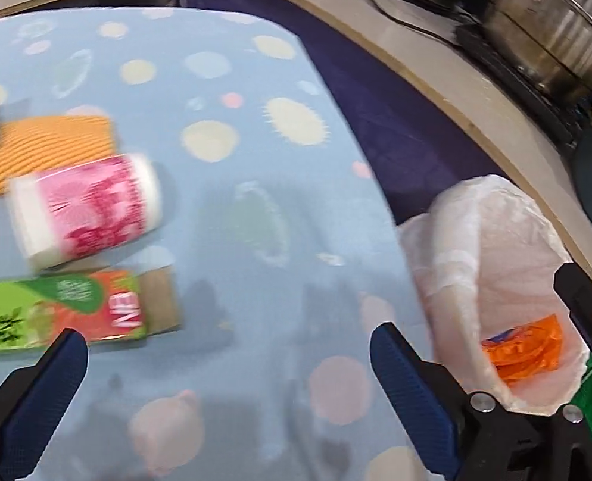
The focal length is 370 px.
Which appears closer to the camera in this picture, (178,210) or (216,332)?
(216,332)

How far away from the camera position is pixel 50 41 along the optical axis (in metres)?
0.284

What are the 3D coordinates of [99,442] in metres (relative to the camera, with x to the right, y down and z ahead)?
(-0.100, 0.113, 0.156)

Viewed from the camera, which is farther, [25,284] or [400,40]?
[400,40]

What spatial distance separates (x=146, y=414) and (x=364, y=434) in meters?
0.138

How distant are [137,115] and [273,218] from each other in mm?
144

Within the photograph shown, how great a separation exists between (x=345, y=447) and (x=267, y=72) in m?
0.355

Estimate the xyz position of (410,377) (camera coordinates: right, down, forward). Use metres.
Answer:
(0.032, 0.036, 0.091)

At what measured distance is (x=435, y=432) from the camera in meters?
0.075

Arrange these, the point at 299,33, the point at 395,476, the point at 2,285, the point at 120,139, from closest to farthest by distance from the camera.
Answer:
the point at 2,285, the point at 395,476, the point at 120,139, the point at 299,33

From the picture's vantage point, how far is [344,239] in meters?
0.290

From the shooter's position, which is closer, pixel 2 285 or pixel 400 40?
pixel 2 285

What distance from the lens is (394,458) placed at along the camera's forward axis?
215 millimetres

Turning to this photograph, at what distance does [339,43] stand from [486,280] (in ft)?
1.386

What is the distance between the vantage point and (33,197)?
0.502 ft

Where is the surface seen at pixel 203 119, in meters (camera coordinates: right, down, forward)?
(-0.077, -0.104, 0.297)

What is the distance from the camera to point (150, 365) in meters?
0.189

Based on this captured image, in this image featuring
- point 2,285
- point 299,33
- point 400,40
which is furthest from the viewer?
point 299,33

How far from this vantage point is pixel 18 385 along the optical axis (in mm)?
66

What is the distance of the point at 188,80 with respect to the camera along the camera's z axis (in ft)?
1.029

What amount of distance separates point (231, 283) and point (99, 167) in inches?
4.36

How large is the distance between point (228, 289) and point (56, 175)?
128 mm

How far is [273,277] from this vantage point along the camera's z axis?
248 millimetres
